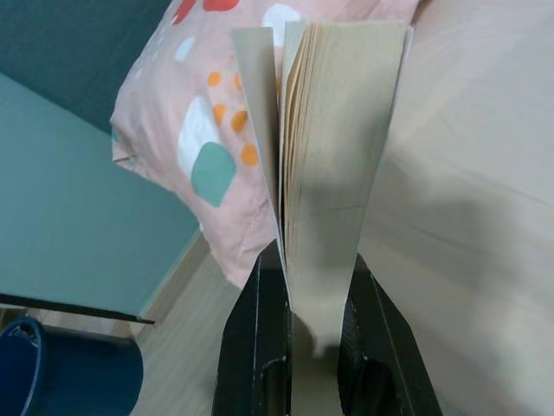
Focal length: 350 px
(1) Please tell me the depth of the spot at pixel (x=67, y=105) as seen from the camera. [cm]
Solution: 56.2
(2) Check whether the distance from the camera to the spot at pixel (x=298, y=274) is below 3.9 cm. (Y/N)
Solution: N
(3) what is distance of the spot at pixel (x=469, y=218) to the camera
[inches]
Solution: 8.6
